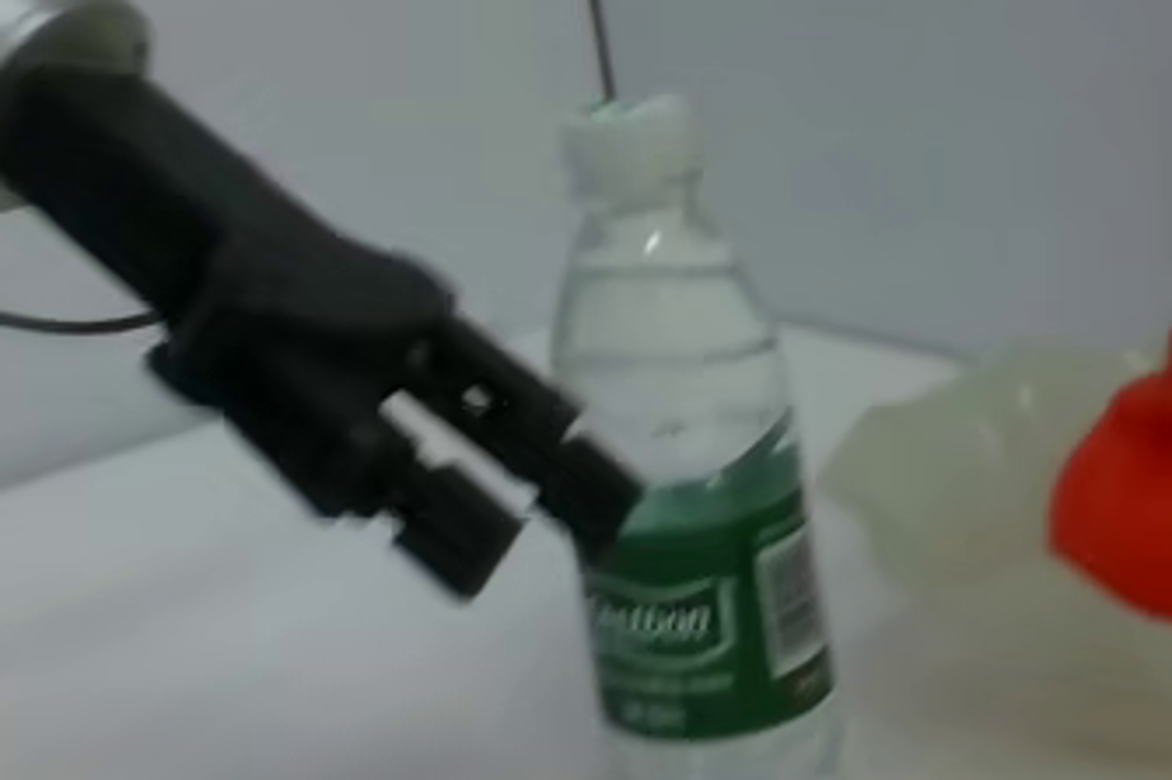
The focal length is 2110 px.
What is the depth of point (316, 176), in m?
1.020
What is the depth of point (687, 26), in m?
1.010
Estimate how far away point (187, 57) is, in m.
0.987
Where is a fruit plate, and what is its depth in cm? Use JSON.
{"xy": [1012, 641], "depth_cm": 52.5}
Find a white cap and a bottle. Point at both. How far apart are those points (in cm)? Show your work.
White cap: pixel (631, 152), depth ≈ 50.2 cm
Bottle: pixel (708, 641), depth ≈ 50.6 cm
Difference in the image plane ≈ 11.8 cm
Depth difference = 50.6 − 50.2 = 0.4 cm
Total distance = √(difference in the image plane² + depth difference²) = √(11.8² + 0.4²) = 11.8 cm
